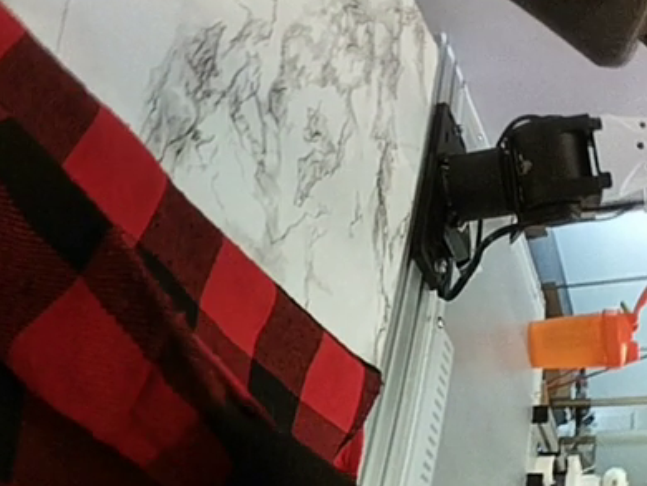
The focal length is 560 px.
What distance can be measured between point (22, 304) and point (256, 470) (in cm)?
7.2

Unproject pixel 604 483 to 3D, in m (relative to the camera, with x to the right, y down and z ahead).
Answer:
(0.523, 0.441, 0.883)

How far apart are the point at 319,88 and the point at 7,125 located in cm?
23.0

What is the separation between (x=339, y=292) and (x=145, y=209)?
152mm

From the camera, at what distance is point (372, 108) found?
396 mm

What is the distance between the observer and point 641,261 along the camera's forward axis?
3.02 metres

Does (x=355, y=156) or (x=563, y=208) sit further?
(x=563, y=208)

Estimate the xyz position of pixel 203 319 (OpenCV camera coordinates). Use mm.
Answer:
(-47, 30, 216)

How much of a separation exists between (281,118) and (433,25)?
15.35 inches

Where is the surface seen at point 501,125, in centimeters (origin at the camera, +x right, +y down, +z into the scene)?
(23.1, -15.3, 69.3)

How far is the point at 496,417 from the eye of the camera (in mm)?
593

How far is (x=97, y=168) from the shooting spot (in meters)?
0.18

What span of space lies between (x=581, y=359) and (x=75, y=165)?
0.76m

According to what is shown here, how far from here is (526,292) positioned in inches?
31.86

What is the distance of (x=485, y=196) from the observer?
1.503 ft

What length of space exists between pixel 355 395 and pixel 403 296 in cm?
12.3

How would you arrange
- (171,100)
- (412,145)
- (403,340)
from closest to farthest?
(171,100)
(403,340)
(412,145)

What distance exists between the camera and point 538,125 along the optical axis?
0.42 meters

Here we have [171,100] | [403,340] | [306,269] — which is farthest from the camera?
[403,340]

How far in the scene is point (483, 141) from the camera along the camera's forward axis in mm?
691

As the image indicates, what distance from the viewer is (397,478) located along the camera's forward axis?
1.180ft

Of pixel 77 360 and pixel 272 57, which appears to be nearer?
pixel 77 360

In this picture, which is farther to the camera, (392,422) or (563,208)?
(563,208)
